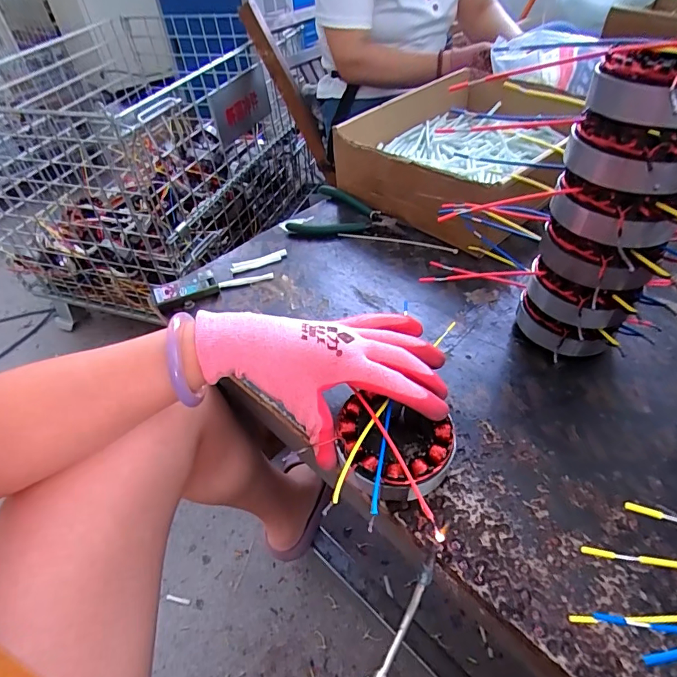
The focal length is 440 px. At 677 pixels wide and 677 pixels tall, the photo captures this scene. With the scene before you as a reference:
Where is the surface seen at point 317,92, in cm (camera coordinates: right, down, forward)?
(-4.9, -56.9, 102.1)

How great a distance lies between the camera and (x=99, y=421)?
29.7cm

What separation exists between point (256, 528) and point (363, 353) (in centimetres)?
68.2

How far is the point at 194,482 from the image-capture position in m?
0.43

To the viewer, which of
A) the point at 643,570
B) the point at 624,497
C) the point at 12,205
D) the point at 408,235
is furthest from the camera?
the point at 12,205

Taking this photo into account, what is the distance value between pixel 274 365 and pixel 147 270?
2.808 feet

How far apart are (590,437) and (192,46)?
1.55m

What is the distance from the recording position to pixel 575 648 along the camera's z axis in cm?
25.7

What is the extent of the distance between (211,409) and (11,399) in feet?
0.52

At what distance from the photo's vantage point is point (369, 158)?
53.1 cm

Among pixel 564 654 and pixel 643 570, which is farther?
pixel 643 570

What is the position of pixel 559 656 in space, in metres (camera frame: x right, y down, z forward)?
(0.127, 0.183, 0.253)

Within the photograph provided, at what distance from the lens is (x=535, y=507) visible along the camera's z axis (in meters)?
0.31

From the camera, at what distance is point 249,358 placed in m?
0.30

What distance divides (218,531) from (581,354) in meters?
0.75

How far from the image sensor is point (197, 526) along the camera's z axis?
86.7 centimetres

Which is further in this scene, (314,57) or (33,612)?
(314,57)

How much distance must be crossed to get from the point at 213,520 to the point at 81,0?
90.95 inches

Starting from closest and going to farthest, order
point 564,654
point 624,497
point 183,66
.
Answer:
point 564,654
point 624,497
point 183,66

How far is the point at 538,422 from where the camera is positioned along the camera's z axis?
362 millimetres

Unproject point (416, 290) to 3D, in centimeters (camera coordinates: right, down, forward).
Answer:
(8.4, -5.2, 47.5)

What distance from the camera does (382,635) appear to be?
0.73 m

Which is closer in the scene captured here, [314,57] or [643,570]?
[643,570]
